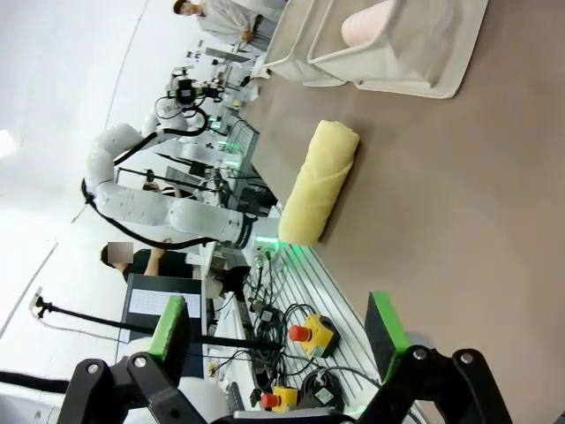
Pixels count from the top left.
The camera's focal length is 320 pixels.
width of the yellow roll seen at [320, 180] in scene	76 mm
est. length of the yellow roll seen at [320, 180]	220 mm
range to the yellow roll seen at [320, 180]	522 mm
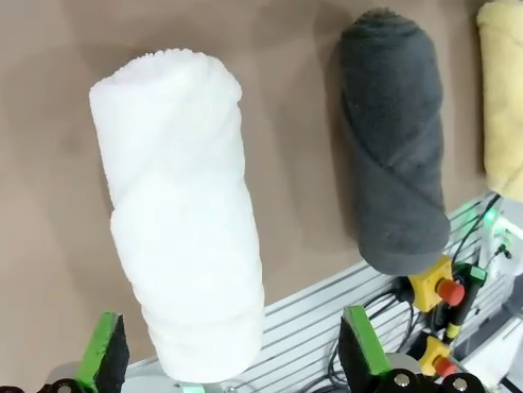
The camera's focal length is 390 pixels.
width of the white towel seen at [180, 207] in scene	81 mm
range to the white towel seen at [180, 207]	192 mm
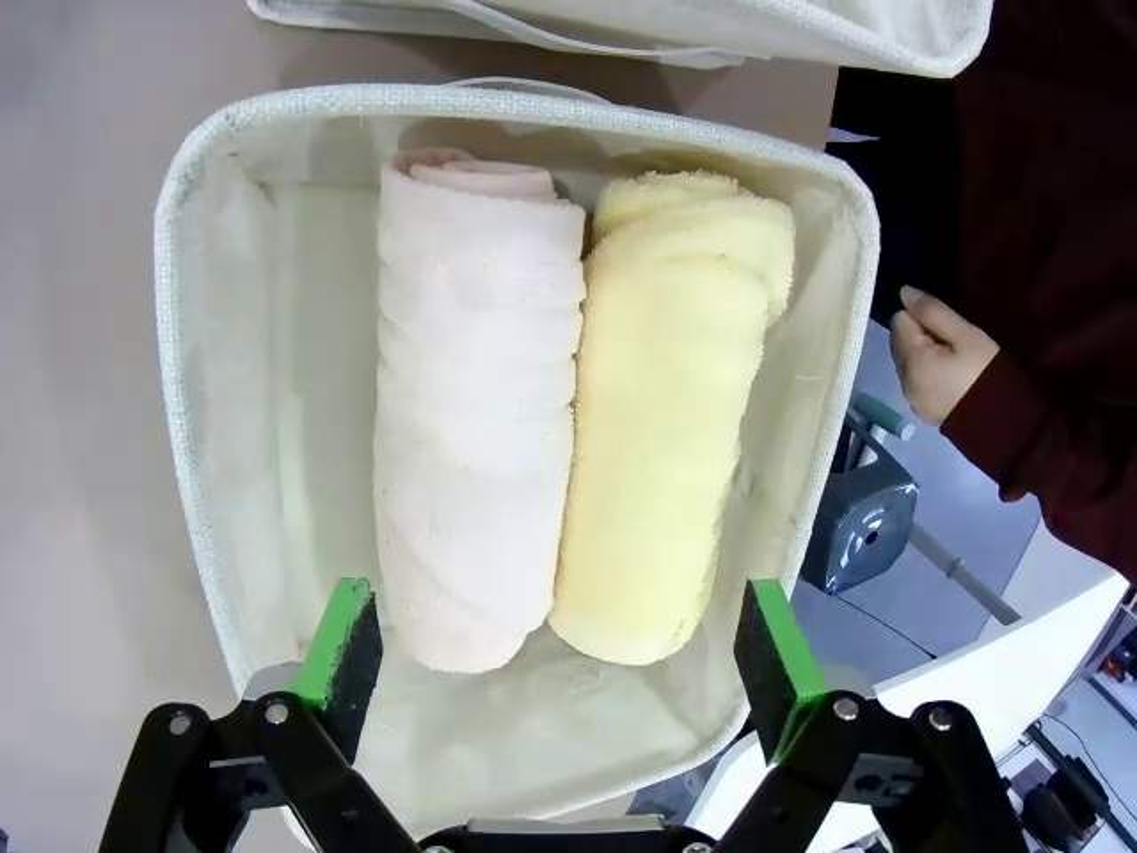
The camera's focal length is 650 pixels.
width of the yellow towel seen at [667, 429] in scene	64 mm
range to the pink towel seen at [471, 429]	217 mm
